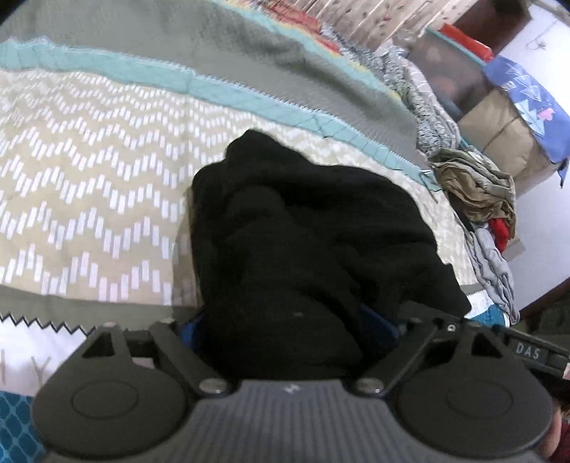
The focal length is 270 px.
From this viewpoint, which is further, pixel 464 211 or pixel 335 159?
pixel 464 211

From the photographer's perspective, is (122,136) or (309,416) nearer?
(309,416)

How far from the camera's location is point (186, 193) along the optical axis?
189 mm

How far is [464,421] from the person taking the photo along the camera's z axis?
0.129 ft

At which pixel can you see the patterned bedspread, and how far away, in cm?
[89, 178], 14.2 cm

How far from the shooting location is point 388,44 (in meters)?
1.027

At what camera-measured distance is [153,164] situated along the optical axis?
0.184 metres

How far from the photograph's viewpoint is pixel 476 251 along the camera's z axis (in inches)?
19.21

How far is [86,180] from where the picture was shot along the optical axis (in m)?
0.140

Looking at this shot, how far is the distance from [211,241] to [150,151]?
0.371 feet

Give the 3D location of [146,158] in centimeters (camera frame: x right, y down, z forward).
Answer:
(-11.6, -6.9, 18.3)

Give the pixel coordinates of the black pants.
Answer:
[303, 242]

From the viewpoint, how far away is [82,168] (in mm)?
141

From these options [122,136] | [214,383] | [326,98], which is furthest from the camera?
[326,98]

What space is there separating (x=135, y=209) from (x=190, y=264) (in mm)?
54

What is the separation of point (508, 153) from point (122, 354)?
3.437 feet

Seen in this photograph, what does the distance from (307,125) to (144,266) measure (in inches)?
13.41

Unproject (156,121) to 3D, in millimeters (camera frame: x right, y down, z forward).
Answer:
(-129, -117, 212)

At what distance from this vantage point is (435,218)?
0.452 meters

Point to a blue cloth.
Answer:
(527, 93)
